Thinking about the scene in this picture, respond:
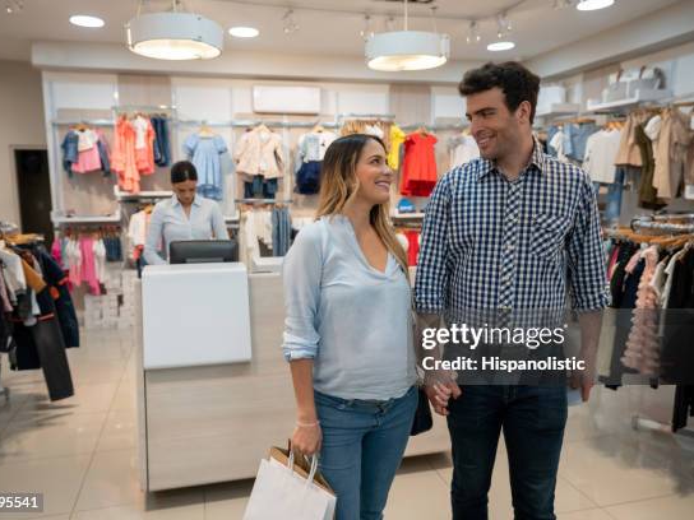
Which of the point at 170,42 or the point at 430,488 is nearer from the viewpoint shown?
the point at 430,488

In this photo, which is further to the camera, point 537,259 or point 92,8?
point 92,8

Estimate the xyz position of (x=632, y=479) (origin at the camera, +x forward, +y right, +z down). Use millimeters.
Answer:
(2761, 1443, 1115)

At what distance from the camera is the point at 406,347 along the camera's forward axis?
1.43m

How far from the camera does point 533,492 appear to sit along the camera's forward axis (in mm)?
1501

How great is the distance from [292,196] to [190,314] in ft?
14.2

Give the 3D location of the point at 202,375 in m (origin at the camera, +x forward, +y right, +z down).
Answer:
(2.42, -0.65, 0.52)

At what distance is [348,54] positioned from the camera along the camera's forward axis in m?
6.30

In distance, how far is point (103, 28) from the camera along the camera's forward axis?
5097mm

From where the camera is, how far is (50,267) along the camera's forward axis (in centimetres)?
346

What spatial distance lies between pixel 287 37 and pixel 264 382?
4214mm

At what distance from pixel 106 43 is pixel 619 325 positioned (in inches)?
228

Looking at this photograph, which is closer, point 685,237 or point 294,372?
point 294,372

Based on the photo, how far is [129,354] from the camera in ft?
16.2

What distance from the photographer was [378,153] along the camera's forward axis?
143 cm

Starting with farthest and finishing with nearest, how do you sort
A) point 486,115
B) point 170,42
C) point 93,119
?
1. point 93,119
2. point 170,42
3. point 486,115

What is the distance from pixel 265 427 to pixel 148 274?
0.91m

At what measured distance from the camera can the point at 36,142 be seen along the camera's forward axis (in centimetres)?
694

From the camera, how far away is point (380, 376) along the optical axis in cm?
138

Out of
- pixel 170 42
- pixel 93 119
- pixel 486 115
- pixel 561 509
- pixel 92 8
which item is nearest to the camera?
pixel 486 115

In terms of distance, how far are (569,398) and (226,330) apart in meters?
1.44

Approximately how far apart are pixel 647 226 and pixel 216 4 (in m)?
3.71

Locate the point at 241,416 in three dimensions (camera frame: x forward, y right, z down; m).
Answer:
(2.50, -0.49, 0.73)
